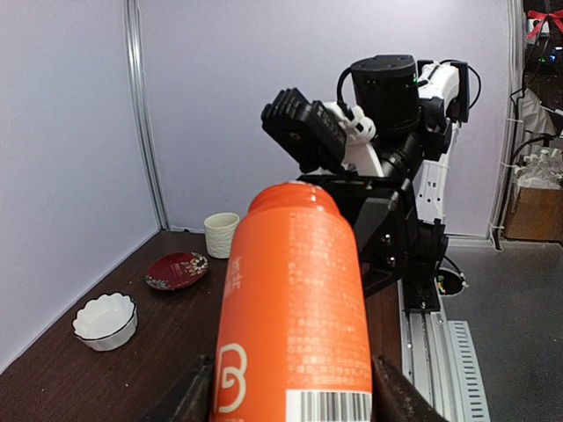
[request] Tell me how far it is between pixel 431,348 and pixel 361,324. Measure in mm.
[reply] 429
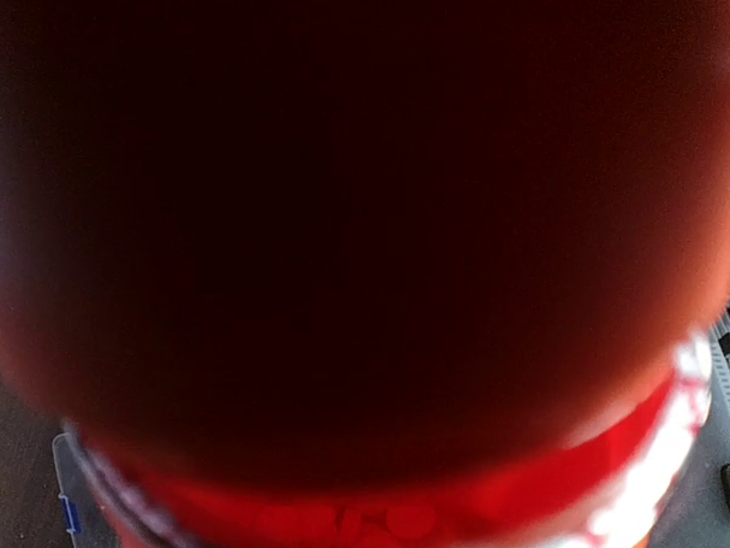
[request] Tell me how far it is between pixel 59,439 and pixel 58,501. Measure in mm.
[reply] 56
